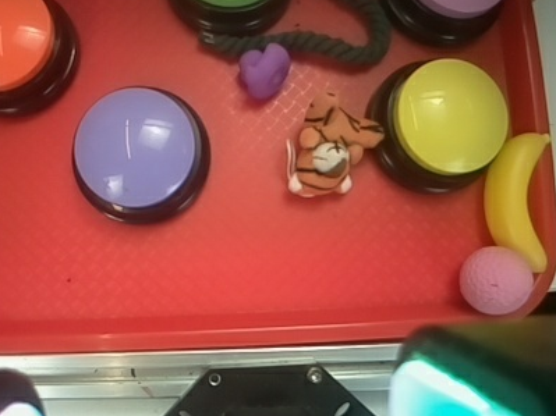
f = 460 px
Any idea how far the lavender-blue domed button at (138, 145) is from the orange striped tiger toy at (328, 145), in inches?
around 4.4 in
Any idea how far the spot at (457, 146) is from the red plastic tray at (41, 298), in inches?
around 10.9 in
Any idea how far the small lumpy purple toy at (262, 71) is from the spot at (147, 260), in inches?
around 5.4 in
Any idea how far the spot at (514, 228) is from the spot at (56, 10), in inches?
around 12.7 in
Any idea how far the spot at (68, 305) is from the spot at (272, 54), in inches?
around 7.9 in
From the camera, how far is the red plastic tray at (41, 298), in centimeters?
around 27.6 cm
